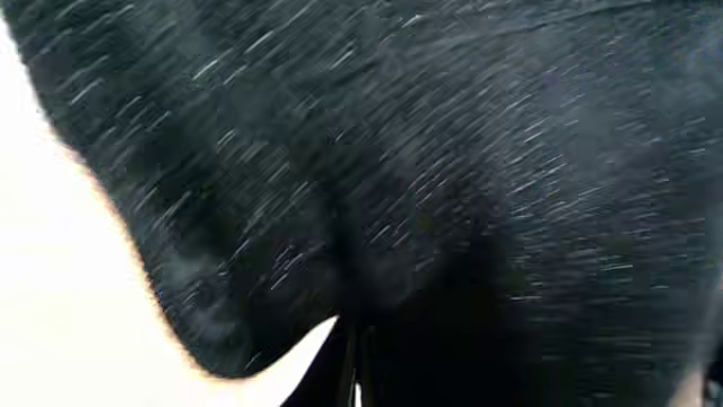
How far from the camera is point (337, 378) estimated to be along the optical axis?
0.065 m
